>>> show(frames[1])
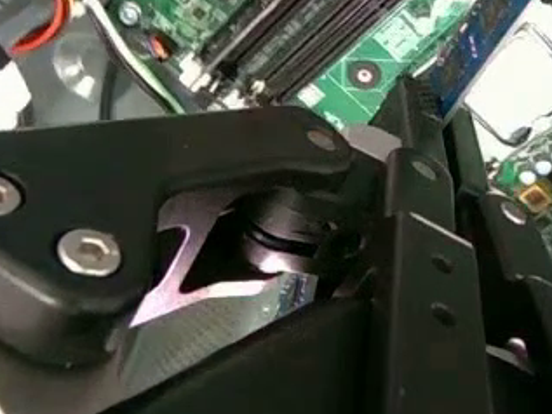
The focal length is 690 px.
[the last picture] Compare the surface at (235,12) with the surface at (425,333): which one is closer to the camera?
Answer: the surface at (425,333)
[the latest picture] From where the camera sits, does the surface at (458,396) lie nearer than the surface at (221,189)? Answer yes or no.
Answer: yes
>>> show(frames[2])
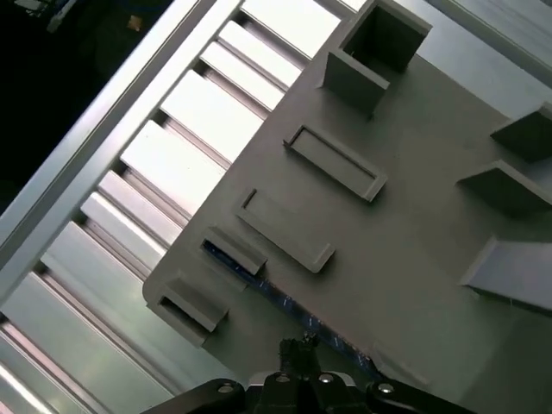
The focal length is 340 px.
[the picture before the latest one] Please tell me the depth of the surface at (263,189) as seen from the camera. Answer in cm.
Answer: 10.9 centimetres
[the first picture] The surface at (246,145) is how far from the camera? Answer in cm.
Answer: 10.7 centimetres
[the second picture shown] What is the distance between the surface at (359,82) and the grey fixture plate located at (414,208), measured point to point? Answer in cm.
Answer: 7.5 centimetres
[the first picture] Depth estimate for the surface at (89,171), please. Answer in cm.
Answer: 8.8 centimetres
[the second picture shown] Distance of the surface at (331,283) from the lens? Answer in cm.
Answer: 19.1 centimetres
